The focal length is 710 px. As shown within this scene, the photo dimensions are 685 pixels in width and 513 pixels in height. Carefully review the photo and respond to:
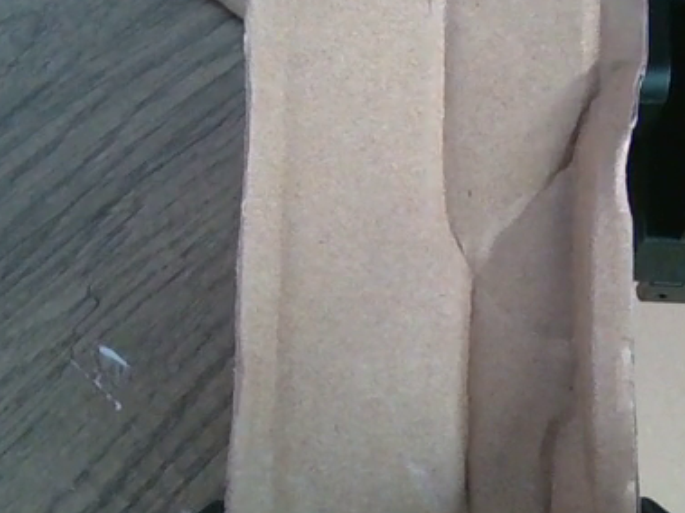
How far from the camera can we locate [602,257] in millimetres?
84

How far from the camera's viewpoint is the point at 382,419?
8.7 centimetres

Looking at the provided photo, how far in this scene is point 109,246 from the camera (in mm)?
271

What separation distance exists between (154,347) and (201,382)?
0.02 m

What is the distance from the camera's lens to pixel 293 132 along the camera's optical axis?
0.09 m

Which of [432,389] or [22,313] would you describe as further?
[22,313]

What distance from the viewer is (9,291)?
26.2 centimetres

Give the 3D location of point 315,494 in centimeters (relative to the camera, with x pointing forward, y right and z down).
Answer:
(8.4, -0.3, 2.8)

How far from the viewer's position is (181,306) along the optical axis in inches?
10.63

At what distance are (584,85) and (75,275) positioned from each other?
218mm

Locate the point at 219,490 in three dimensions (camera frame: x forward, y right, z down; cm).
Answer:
(25.8, -4.4, 8.4)

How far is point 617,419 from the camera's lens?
8.0 centimetres

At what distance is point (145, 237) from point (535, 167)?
0.672ft

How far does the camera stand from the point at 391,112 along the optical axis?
0.10 metres

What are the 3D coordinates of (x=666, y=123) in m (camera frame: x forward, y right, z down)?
(0.134, 0.064, -0.026)

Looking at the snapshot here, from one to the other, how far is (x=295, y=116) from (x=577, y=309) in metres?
0.04

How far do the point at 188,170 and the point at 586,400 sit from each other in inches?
8.74

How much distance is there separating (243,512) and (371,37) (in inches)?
2.45

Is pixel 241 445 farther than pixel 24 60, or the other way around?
pixel 24 60

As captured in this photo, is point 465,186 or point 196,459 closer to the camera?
point 465,186

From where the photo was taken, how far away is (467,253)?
93 mm
